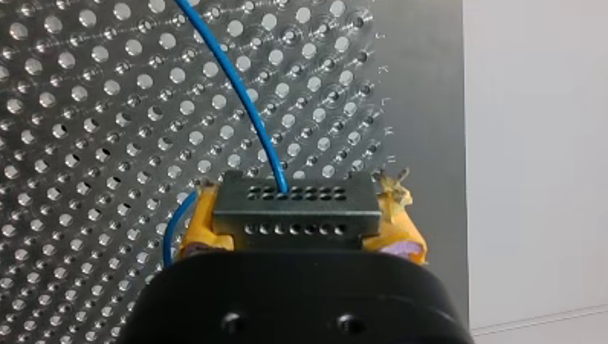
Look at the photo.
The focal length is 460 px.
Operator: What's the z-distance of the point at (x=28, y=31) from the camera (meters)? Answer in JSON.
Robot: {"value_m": 0.272}
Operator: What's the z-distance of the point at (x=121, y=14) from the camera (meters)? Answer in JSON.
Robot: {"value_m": 0.285}
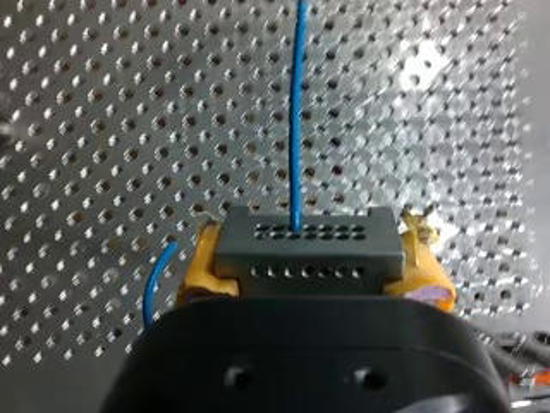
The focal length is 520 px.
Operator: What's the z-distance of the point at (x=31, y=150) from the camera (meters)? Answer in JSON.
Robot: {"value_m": 0.375}
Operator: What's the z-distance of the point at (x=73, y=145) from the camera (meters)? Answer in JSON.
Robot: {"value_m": 0.376}
